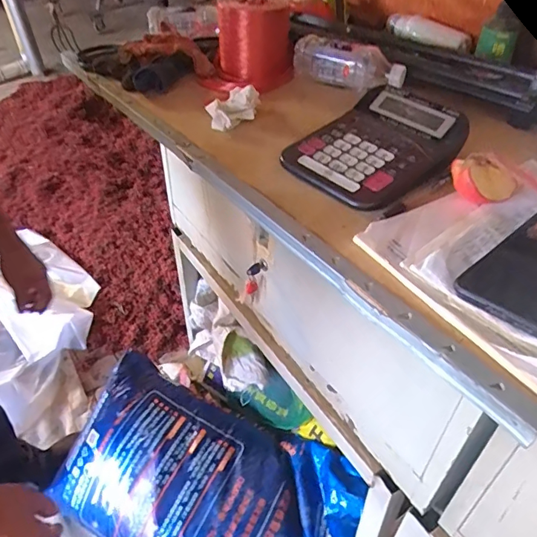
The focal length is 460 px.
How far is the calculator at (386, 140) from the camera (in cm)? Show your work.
Opposite edges: (279, 158), (469, 124)
True size ~ 20.9 cm
Size in pixels = sqrt((469 - 279)**2 + (158 - 124)**2) = 193 px
Depth = focal length * true size / size in pixels = 460 * 20.9 / 193 = 49.8 cm
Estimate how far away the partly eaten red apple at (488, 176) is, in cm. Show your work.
Opposite edges: (452, 180), (516, 180)
True size ~ 6.2 cm
Size in pixels = 516 - 452 = 64 px
Depth = focal length * true size / size in pixels = 460 * 6.2 / 64 = 44.6 cm
